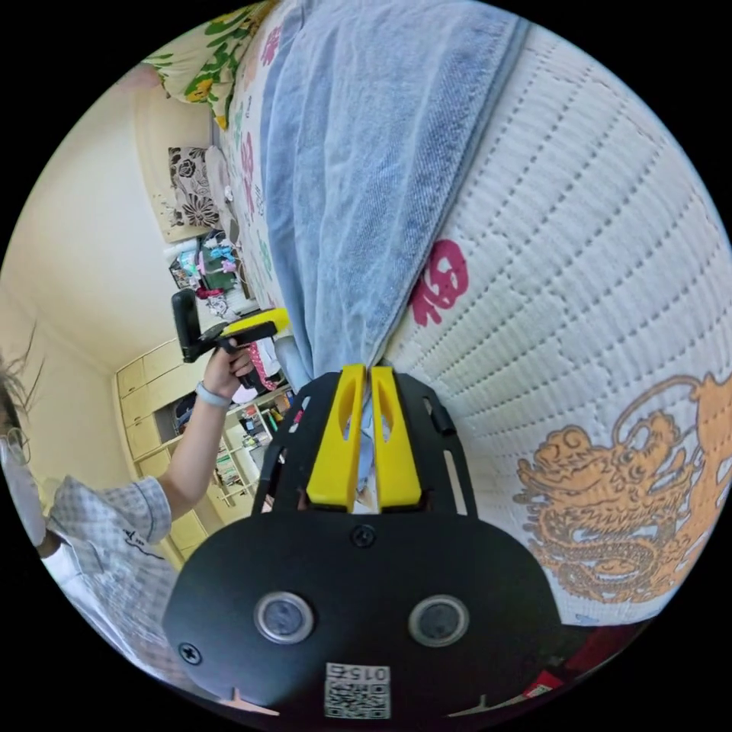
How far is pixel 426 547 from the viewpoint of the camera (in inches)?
1.64

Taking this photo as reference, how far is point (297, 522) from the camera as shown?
0.047 meters
